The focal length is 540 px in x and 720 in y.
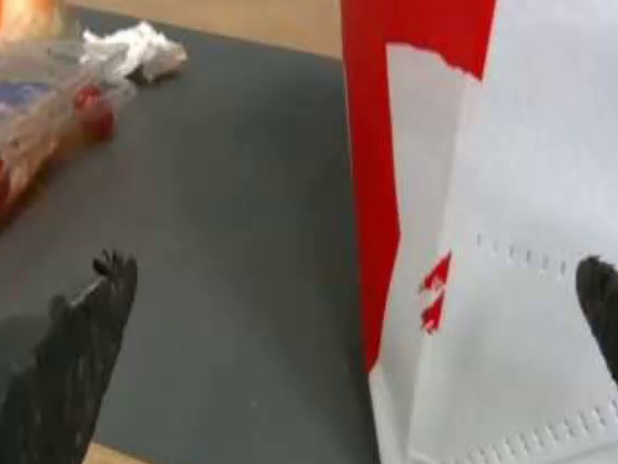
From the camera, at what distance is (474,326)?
0.175m

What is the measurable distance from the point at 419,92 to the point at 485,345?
0.213 ft

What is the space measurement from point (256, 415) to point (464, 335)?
110mm

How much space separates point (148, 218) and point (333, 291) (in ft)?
0.418

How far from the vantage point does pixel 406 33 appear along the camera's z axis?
0.173 meters

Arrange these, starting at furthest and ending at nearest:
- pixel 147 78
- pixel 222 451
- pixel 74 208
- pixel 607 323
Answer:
1. pixel 147 78
2. pixel 74 208
3. pixel 222 451
4. pixel 607 323

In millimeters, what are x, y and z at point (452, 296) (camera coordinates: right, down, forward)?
(47, 16, 175)

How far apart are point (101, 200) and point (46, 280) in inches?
2.70

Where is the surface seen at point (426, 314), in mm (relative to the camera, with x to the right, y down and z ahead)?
(40, 21, 181)

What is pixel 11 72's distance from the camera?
39.2 centimetres

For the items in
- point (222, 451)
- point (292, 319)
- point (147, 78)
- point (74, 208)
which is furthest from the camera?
point (147, 78)

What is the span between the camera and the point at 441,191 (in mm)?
169

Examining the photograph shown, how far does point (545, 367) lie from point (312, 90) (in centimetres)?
36.6

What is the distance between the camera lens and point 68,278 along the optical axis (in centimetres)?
30.2

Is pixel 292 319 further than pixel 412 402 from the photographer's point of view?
Yes

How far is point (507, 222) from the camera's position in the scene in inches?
6.38

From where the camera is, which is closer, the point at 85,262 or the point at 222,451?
the point at 222,451

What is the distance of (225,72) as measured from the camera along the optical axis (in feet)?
1.684

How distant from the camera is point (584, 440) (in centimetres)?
17.1

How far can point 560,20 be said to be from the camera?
143 mm

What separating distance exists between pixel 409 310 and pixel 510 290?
0.116ft

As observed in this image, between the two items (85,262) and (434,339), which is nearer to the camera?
(434,339)

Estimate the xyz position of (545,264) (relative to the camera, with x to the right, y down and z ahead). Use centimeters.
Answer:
(7.1, 0.7, 16.1)
